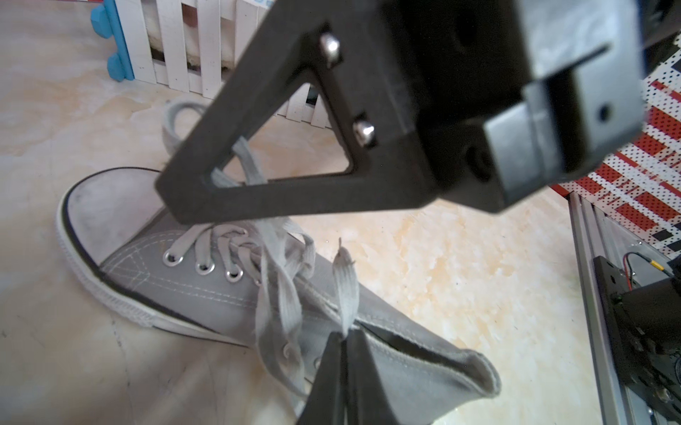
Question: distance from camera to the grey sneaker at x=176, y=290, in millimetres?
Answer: About 122 millimetres

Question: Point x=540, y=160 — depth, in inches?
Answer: About 1.8 inches

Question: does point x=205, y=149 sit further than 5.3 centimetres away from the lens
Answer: Yes

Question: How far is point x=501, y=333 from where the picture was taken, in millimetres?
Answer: About 228 millimetres

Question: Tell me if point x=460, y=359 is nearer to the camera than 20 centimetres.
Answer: Yes

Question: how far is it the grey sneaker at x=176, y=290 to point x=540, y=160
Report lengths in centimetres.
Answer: About 15.3 centimetres

